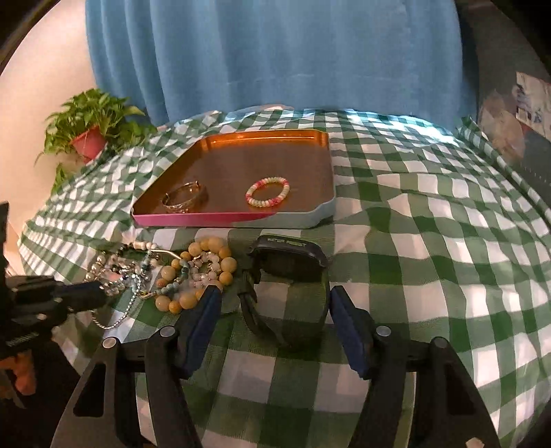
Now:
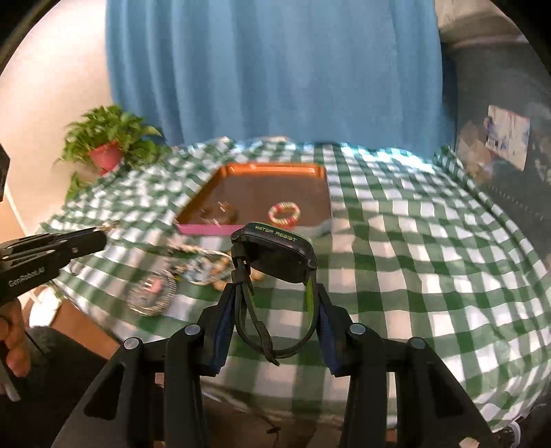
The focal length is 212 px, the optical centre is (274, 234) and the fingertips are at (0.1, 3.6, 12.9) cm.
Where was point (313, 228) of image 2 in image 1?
[309, 213]
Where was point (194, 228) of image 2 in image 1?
[152, 219]
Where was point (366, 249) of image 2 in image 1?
[387, 245]
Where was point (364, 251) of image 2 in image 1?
[383, 248]
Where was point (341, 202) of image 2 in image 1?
[348, 174]
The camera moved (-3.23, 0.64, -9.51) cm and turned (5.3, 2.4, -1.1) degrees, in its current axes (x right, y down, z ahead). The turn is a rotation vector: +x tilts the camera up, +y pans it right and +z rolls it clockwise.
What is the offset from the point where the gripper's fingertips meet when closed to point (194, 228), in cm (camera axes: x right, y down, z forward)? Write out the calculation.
Match in image 1: (152, 219)
Lens distortion: too large to triangulate
Estimated depth ~ 30.3 cm
Right of the camera ~ -12.1 cm
Down from the camera ~ -0.8 cm
From the fingertips = (right, down, depth) - fingertips = (-12.1, -0.8, 30.3) - (0.1, 3.6, 12.9) = (-12.2, -4.4, 17.4) cm
Would closing now pinch that exact spot? no
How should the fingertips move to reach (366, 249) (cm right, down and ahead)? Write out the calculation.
Match in image 1: (387, 245)
Lens distortion: large, but it mostly cancels out here
With the camera's turn undone = (387, 245) rotated by (-5.3, -2.4, 1.1) degrees = (376, 266)
Disparity in y = 266 - 249 = 17 px
Pixels from centre = 266 - 234 = 32 px
Depth = (focal length * move down - pixels from centre * move ahead) / disparity = (212 * 0.64 - 32 * (-9.51)) / 17 = (135.68 - (-304.32)) / 17 = 440 / 17 = 25.9 cm
Right of the camera ~ 12.0 cm
Down from the camera ~ 2.0 cm
From the fingertips = (right, down, depth) - fingertips = (12.0, 2.0, 25.9) - (0.1, 3.6, 12.9) = (11.9, -1.6, 13.0) cm
Would closing now pinch that exact spot? no
